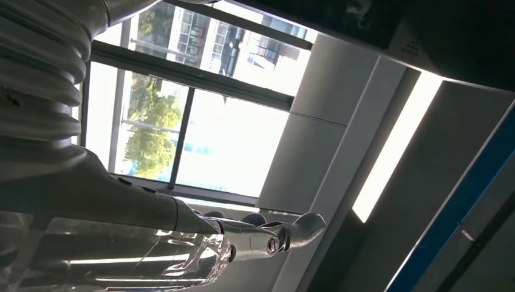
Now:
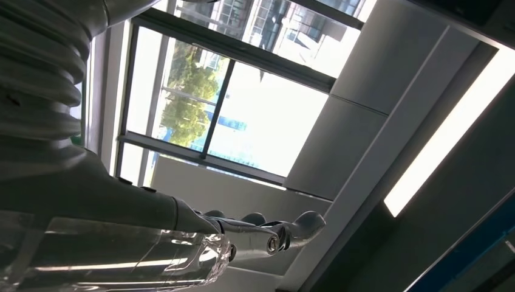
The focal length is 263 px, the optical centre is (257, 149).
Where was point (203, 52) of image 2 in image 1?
[163, 81]
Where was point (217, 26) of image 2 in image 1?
[175, 55]
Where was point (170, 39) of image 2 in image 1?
[126, 72]
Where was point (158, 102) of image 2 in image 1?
[119, 136]
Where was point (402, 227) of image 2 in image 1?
[372, 231]
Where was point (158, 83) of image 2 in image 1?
[117, 117]
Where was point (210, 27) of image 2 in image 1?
[167, 57]
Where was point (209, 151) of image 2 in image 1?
[178, 181]
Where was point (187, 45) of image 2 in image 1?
[145, 76]
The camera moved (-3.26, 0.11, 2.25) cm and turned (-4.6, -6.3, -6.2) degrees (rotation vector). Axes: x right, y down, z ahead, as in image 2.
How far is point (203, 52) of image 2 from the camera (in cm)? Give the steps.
Same point in image 1: (163, 81)
Lens distortion: small
Corrected for the turn = (163, 81) rotated by (4.6, 6.3, 6.2) degrees = (201, 52)
Disparity in x = 201 - 203 = -2 px, too small to triangulate
Estimated depth: about 252.1 cm
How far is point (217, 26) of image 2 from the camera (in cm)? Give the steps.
Same point in image 1: (175, 55)
Lens distortion: small
Corrected for the turn = (175, 55) rotated by (4.6, 6.3, 6.2) degrees = (215, 26)
Disparity in x = 215 - 217 = -2 px, too small to triangulate
Estimated depth: about 243.6 cm
